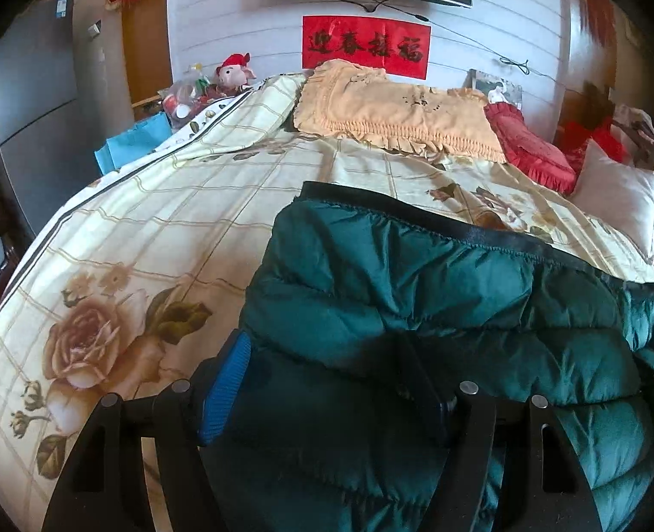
Query: Calculate the distance from the blue bag at (128, 141) to pixel (489, 79). Measure in millimetres. Format: JSON
Result: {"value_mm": 1350}
Query: Going by depth from the camera, is the orange fringed pillow at (394, 106) the nearer one relative to the dark green puffer jacket at (412, 300)? Format: JSON
Result: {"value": false}
Query: Camera-to-cream floral cover at (154, 214) range? Measure in millimetres. Format: JSON
Result: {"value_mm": 342}
Query: I need the depth offset of the blue bag at (128, 141) relative to pixel (349, 171), please. Measure in millimetres. Format: JSON
Result: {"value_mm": 171}
Query: What's the z-distance of pixel (369, 120) from the camera? Measure in millimetres. Format: JSON
Result: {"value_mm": 690}
Query: Which sits further from the lens, pixel (290, 160) or pixel (429, 398)? Format: JSON
Result: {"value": "pixel (290, 160)"}
Query: Depth to pixel (489, 79), please. Measure in millimetres. Format: JSON
Result: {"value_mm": 721}
Query: What depth would a depth sensor at the camera report for pixel (322, 281)? Measure in millimetres. Format: JSON
Result: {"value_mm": 125}
